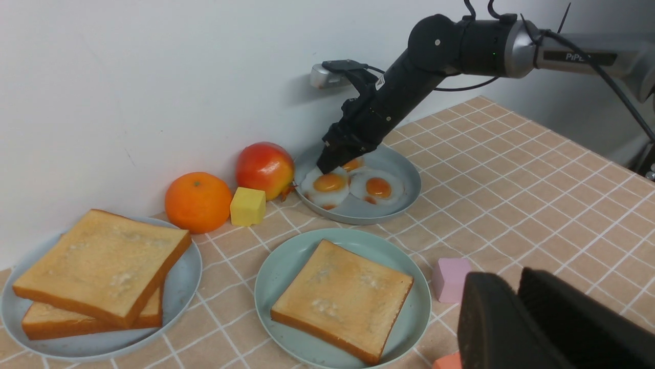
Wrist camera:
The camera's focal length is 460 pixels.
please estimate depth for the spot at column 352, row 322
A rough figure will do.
The camera is 45cm from the spot at column 352, row 322.
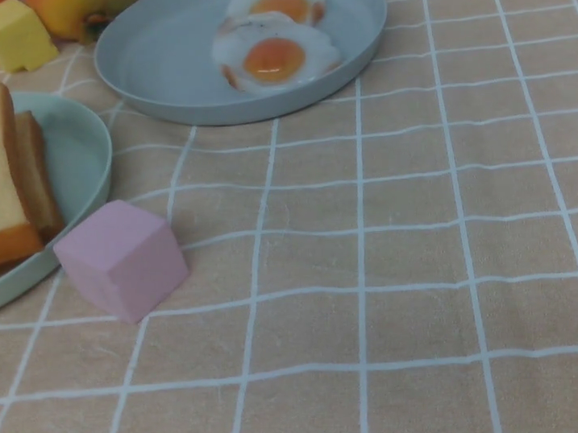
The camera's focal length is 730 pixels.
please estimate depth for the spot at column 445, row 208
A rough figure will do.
The camera is 35cm from the spot at column 445, row 208.
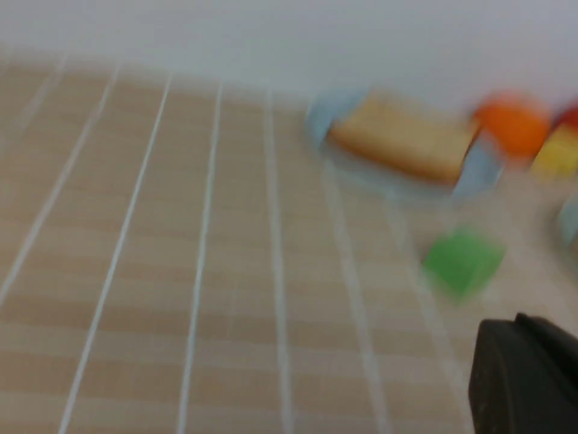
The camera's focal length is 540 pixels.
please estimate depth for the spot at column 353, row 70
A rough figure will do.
The camera is 56cm from the spot at column 353, row 70.
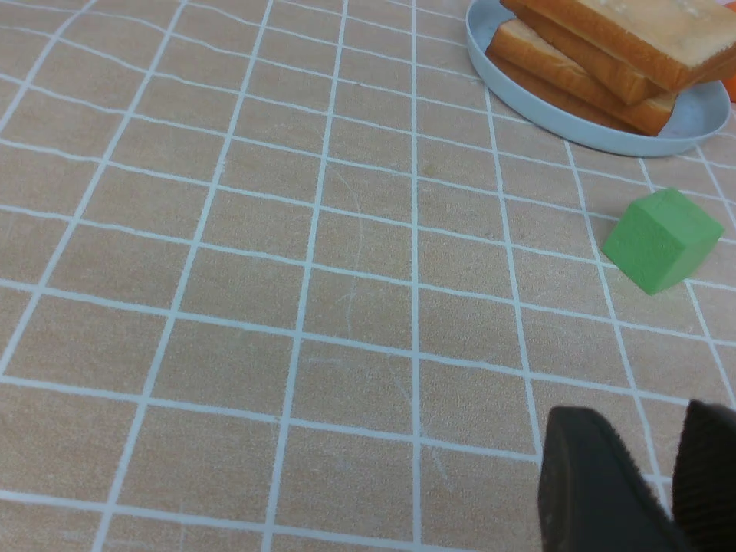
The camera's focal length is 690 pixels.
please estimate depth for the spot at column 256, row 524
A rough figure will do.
The camera is 22cm from the spot at column 256, row 524.
